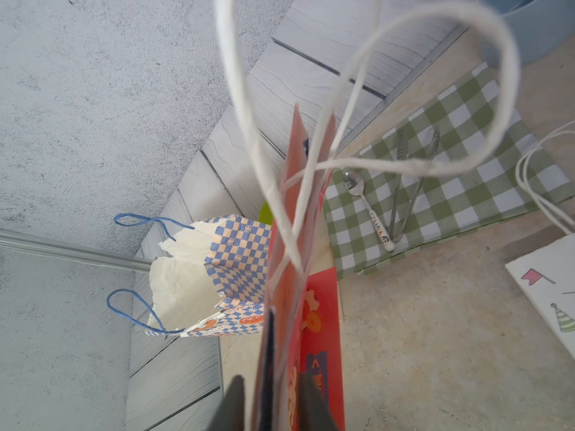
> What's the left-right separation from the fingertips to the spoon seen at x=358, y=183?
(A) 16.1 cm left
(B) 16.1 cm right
B
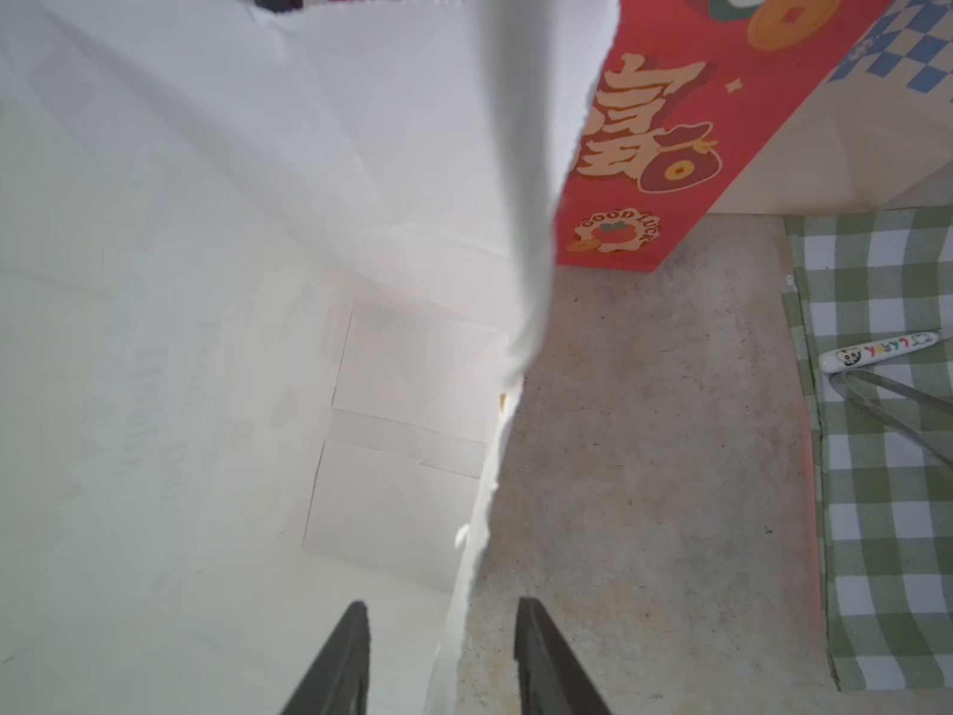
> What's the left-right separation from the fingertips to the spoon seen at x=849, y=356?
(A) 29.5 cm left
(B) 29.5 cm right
B
